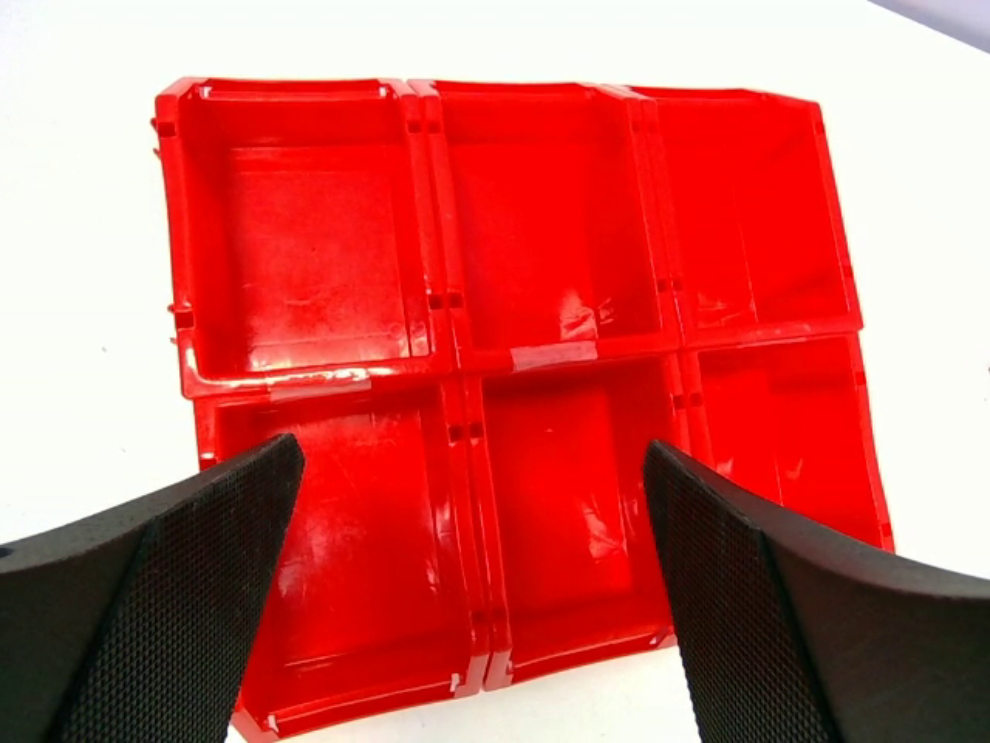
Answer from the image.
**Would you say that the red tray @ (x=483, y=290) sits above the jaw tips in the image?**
yes

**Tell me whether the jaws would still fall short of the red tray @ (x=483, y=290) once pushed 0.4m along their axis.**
no

